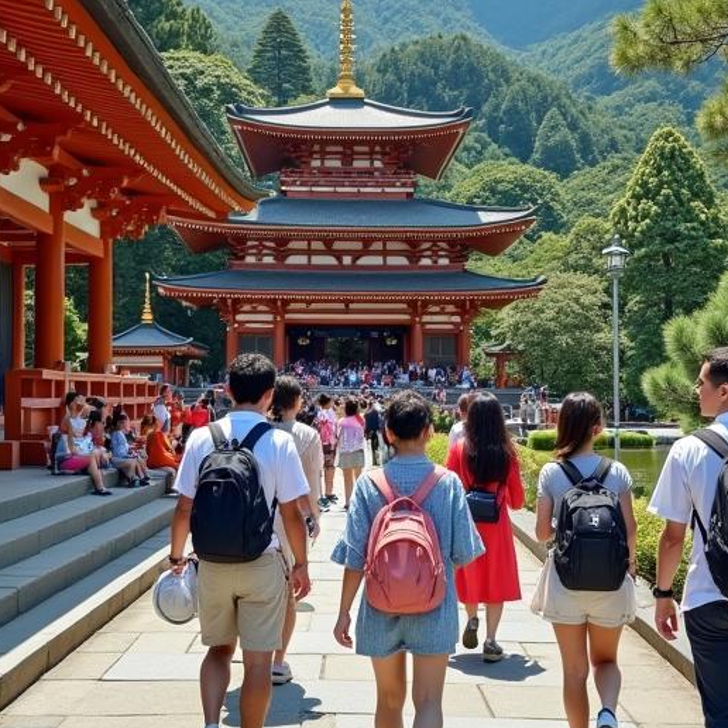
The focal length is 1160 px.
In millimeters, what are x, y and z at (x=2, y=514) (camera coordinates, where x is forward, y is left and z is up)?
(8499, 2663, -1100)

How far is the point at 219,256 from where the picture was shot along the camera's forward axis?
59.6 meters

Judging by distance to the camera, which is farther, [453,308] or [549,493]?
[453,308]

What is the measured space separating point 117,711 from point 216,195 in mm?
11785

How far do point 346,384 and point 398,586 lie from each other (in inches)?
1247

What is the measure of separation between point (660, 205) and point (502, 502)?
43.6 m

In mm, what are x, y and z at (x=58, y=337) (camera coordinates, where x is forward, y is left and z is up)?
(14743, 3925, 340)

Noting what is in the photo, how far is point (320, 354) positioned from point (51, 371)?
28.4 metres

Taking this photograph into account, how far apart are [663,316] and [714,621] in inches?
1777

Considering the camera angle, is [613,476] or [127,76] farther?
[127,76]

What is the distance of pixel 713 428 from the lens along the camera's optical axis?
162 inches

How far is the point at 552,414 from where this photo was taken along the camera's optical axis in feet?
124

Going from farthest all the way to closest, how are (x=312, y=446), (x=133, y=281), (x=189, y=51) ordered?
(x=189, y=51) → (x=133, y=281) → (x=312, y=446)

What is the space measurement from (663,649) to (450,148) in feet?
114

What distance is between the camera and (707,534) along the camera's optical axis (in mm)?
3993

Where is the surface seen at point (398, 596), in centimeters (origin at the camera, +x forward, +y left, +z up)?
(412, -12, -81)

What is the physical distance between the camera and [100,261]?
17653 mm

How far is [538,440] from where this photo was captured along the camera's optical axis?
31.5 meters

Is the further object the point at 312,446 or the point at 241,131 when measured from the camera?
the point at 241,131

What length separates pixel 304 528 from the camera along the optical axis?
192 inches

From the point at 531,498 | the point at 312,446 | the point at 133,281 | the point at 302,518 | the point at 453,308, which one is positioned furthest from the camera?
the point at 133,281

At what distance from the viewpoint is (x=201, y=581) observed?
4.64 metres

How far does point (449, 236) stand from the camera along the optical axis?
36.6 m
